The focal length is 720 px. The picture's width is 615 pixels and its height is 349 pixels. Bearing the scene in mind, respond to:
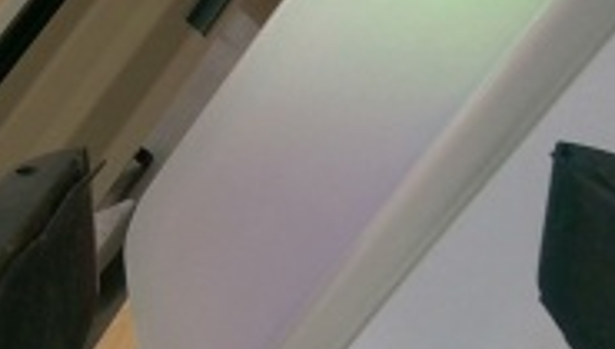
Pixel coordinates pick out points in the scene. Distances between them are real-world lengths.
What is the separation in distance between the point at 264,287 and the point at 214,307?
13mm

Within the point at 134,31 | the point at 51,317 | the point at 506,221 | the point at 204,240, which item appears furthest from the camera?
the point at 134,31

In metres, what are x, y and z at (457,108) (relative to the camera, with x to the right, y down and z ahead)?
(0.018, -0.008, 0.090)

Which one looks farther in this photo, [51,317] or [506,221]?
[506,221]

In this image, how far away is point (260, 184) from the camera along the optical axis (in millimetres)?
120

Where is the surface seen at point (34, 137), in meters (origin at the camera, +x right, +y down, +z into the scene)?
(-0.546, -0.073, 1.400)

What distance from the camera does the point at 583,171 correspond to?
9.4 cm

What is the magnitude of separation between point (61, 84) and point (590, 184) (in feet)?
4.72

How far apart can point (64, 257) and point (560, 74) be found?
0.209 ft

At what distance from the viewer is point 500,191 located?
0.32 metres

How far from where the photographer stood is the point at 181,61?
1561mm

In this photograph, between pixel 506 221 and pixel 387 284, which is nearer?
pixel 387 284

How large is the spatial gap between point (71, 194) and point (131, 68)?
1466 millimetres

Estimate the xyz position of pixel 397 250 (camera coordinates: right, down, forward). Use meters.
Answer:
(0.011, 0.010, 0.094)

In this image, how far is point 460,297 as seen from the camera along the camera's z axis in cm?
29.8

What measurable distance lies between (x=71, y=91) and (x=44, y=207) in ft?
4.70

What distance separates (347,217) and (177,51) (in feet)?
4.96

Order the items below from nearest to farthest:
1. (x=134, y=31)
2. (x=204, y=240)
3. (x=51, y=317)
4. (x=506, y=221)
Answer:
(x=51, y=317)
(x=204, y=240)
(x=506, y=221)
(x=134, y=31)

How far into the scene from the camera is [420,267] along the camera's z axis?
0.32 meters

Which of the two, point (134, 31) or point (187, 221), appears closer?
point (187, 221)

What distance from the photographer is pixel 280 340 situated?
9.8cm

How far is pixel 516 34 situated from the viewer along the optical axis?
87 mm

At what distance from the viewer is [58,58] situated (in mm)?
1404
